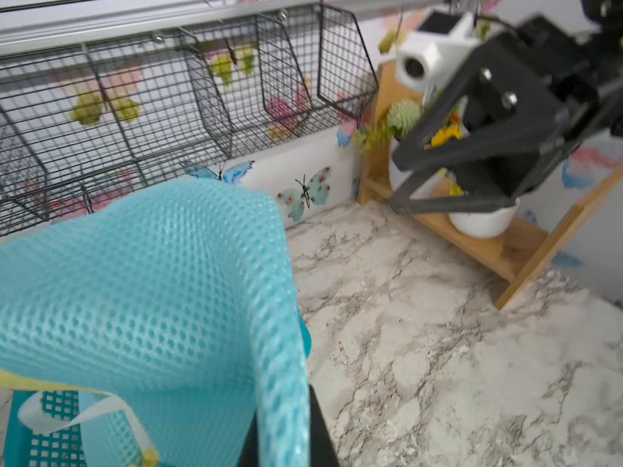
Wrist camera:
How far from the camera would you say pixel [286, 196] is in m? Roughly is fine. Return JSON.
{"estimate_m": 0.65}
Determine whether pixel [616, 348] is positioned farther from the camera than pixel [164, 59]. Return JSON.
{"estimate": true}
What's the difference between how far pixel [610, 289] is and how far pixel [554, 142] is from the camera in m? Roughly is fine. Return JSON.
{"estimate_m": 0.44}
